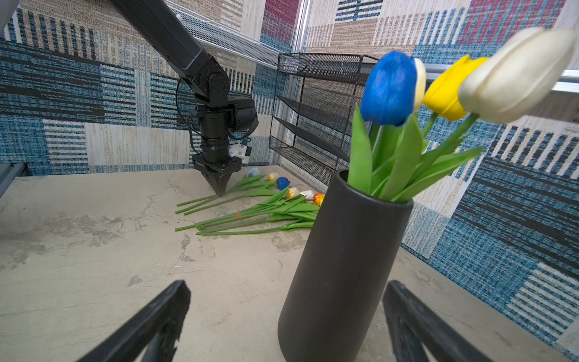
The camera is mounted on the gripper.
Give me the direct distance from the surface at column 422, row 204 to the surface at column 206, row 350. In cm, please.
~53.3 cm
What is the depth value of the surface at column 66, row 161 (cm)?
~52.7 cm
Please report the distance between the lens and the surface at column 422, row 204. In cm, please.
~51.4 cm
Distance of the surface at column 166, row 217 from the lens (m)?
~0.420 m
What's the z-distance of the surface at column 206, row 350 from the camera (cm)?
~23.3 cm
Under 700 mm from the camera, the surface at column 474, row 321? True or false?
true
